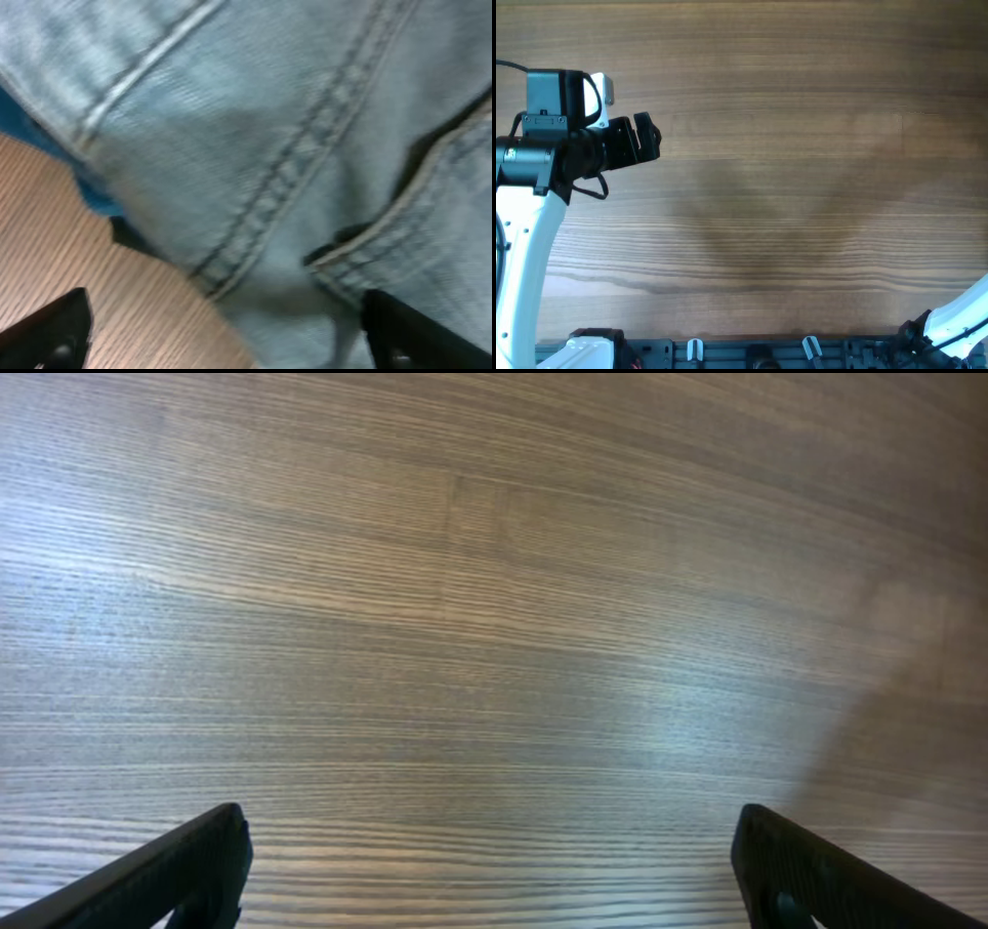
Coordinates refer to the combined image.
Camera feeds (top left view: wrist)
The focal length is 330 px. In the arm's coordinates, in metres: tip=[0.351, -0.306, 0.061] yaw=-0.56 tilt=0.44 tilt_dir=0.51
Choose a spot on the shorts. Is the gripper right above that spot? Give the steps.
Shorts: pixel (320, 123)
Going straight down, the gripper lands at: (234, 305)
Gap right in the picture ~ 0.016 m
Gap up in the picture ~ 0.050 m
Picture right, in the arm's axes = (cos(yaw), sin(yaw)) = (cos(-0.56), sin(-0.56)) = (0.847, -0.531)
Picture up, in the arm's axes = (-sin(yaw), cos(yaw)) = (0.531, 0.847)
Move = gap right * picture right + gap up * picture up = 0.016 * (0.847, -0.531) + 0.050 * (0.531, 0.847) = (0.040, 0.034) m
Goal = tip + move = (0.351, -0.306) + (0.040, 0.034) = (0.391, -0.272) m
Distance to move = sqrt(0.040**2 + 0.034**2) = 0.052 m
Lined up (within 0.02 m)? 0.052 >= 0.02, so no
